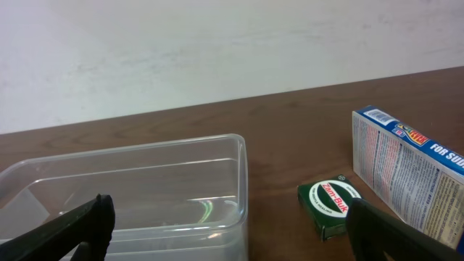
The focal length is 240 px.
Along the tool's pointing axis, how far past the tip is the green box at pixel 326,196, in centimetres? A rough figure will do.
14 centimetres.

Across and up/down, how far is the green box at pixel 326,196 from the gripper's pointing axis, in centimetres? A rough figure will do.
11 centimetres right and 11 centimetres down.

